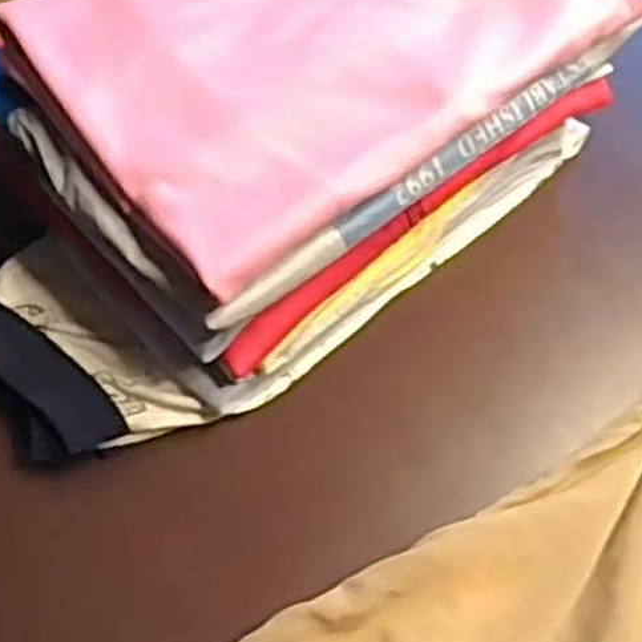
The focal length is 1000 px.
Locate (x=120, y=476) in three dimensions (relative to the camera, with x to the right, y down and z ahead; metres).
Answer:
(-0.102, 0.079, 0.524)

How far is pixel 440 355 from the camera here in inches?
21.92

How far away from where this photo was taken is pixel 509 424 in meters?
0.535

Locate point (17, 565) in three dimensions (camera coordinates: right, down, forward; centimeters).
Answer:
(-14.7, 11.9, 50.6)

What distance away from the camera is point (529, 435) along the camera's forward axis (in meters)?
0.530

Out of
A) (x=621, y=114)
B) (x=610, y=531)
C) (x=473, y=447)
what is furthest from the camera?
(x=621, y=114)

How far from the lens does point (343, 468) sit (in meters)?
0.528

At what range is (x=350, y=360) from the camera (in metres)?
0.554

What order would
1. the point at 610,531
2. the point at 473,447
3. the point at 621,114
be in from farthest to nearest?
the point at 621,114 > the point at 473,447 > the point at 610,531

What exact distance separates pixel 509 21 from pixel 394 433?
22.1cm

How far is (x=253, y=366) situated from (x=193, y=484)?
75mm

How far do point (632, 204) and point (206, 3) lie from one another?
0.876 ft

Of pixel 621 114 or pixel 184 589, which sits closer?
pixel 184 589

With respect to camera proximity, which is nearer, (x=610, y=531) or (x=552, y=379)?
(x=610, y=531)

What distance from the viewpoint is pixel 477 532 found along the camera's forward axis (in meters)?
0.482

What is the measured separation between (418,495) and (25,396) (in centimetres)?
20.6

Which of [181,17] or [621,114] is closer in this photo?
[181,17]

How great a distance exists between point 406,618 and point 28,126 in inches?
11.82

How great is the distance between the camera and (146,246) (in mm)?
478

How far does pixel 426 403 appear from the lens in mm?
543

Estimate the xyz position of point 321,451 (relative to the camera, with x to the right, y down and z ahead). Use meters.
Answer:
(0.001, 0.069, 0.532)

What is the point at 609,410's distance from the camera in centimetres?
52.4

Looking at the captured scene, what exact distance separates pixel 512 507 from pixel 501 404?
0.072 metres
